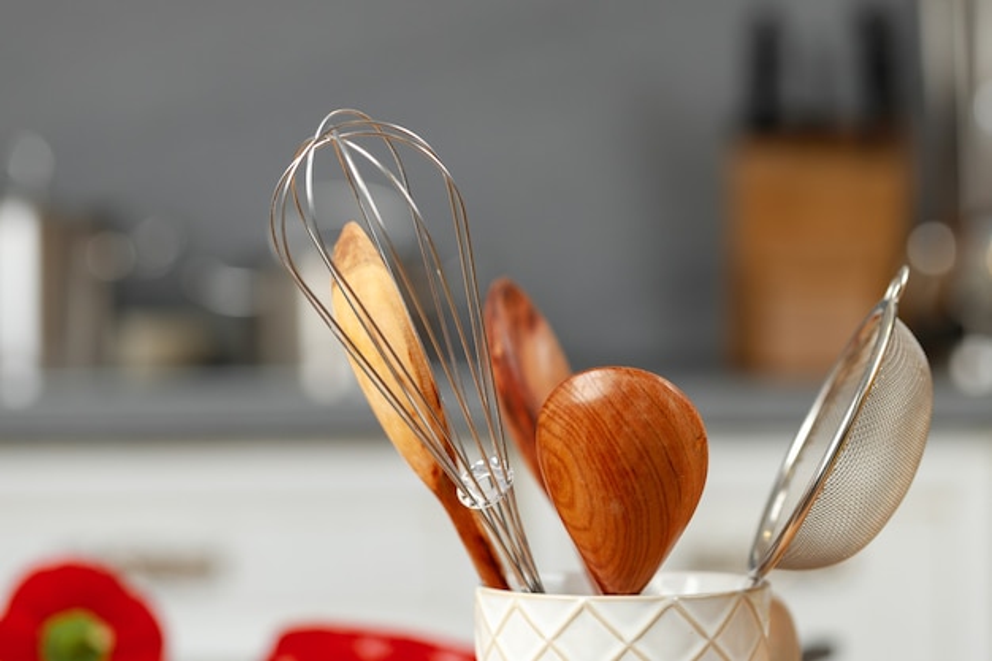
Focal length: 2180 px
Straight-line distance, the sieve metal rim near column 818, row 479 to the wooden spoon bowl near column 621, row 469?
A. 7 cm B. 11 cm C. 3 cm D. 4 cm
A.

what's the real distance the metal sieve near column 851, row 447 to the wooden spoon near column 401, row 381
A. 24 cm B. 15 cm C. 9 cm D. 6 cm
B.

what is distance of the metal sieve near column 851, row 447 to the camera
A. 136 cm B. 71 cm
B.

